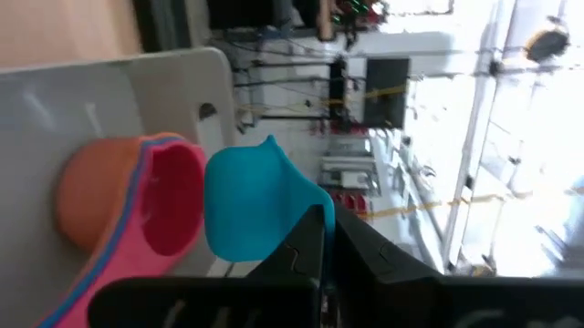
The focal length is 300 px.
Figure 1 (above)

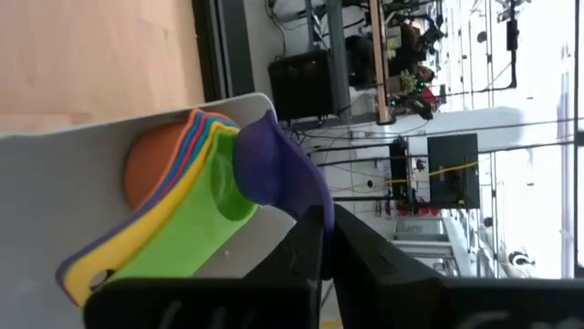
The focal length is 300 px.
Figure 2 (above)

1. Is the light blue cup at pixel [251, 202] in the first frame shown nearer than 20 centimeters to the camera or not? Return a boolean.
true
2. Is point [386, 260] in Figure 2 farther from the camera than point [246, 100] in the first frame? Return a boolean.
false
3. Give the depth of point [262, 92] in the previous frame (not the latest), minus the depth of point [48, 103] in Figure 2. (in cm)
273 centimeters
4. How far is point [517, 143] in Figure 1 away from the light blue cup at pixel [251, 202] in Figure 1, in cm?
about 372 centimeters
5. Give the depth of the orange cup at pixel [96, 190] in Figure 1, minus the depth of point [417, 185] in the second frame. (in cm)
-224 centimeters
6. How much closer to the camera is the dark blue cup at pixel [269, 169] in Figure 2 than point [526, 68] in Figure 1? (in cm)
270 centimeters
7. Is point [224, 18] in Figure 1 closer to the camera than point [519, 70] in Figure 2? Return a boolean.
true
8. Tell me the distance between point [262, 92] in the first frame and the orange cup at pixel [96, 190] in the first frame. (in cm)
about 283 centimeters
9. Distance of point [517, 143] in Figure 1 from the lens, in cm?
about 303 centimeters
